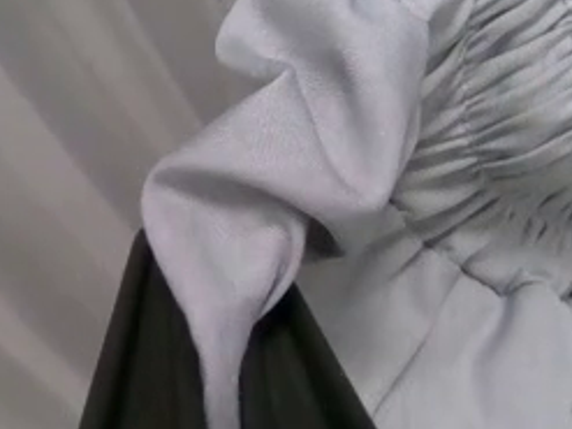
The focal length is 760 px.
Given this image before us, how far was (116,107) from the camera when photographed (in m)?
1.18

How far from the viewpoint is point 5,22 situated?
1003 mm

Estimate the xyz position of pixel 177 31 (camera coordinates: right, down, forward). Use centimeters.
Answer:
(-17.8, -29.3, 120.6)

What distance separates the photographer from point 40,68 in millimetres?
1059

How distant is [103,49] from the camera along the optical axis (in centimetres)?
112.2

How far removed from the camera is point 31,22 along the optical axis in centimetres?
102.8

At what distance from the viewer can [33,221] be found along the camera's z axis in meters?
1.17

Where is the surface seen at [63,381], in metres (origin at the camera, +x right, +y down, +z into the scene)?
(-0.405, 0.304, 1.308)

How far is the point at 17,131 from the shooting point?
106.5cm

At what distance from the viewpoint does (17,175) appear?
3.642ft

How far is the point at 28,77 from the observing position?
3.444ft
